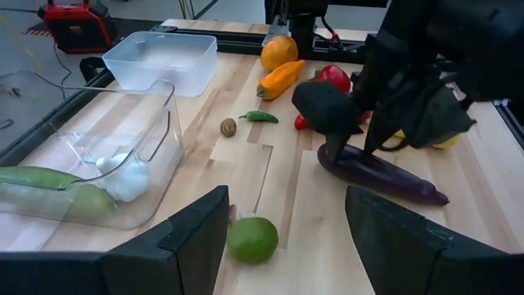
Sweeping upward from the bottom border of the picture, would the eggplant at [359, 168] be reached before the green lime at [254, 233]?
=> no
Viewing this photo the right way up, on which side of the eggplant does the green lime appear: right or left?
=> left
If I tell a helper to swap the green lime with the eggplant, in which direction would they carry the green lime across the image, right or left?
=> right
